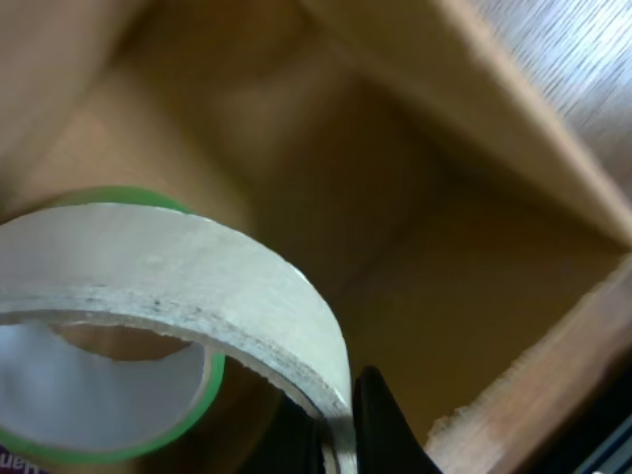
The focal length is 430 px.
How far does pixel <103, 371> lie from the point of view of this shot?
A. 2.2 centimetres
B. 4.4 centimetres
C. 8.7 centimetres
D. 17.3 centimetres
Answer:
D. 17.3 centimetres
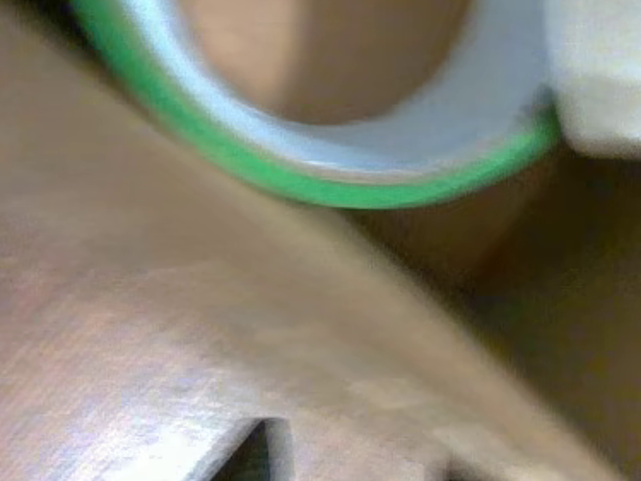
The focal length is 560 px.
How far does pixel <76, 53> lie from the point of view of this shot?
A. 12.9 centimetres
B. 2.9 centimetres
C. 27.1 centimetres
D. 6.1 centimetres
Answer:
A. 12.9 centimetres
